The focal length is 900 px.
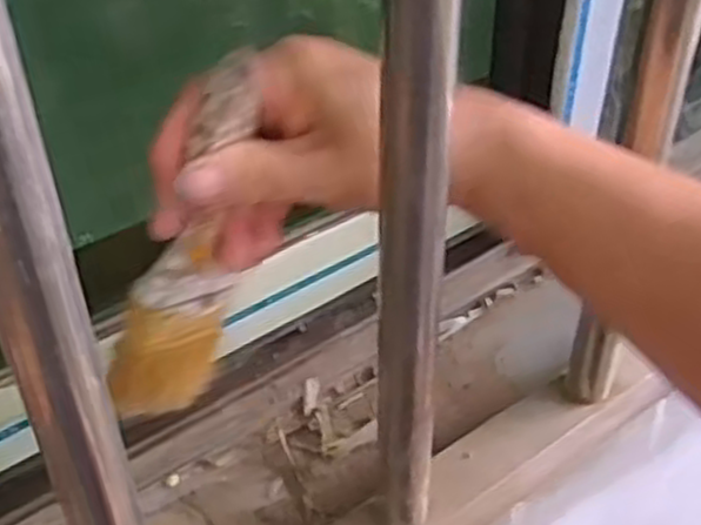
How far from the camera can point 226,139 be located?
0.295 meters

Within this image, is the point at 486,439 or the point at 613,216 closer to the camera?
the point at 613,216

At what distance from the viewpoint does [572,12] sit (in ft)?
1.503

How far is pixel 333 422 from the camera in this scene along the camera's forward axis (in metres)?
0.467

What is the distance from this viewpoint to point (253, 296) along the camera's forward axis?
47.0 cm

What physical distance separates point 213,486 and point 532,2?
300 mm

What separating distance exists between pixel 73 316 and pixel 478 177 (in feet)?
0.495

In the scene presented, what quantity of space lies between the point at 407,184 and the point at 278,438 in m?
0.221

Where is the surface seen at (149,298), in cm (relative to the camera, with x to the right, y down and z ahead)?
(-7.7, 1.4, 34.3)

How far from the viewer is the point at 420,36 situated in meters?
0.244

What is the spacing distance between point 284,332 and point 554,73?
8.07 inches

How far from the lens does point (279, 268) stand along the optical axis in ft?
1.546

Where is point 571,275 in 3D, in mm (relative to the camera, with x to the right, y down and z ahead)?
(79, 5, 322)

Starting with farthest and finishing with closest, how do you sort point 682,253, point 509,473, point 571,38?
point 571,38 → point 509,473 → point 682,253

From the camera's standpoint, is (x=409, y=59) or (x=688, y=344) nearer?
(x=409, y=59)

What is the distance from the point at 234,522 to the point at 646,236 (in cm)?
24.3

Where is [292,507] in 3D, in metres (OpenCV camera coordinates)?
(-0.028, 0.118, 0.432)

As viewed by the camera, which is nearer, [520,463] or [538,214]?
[538,214]

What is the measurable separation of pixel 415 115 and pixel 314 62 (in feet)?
0.184

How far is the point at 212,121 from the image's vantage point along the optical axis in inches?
11.46

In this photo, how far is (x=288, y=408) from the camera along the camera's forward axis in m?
0.471

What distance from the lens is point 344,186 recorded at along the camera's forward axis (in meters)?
0.301

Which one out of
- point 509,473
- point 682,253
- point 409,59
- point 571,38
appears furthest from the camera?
point 571,38
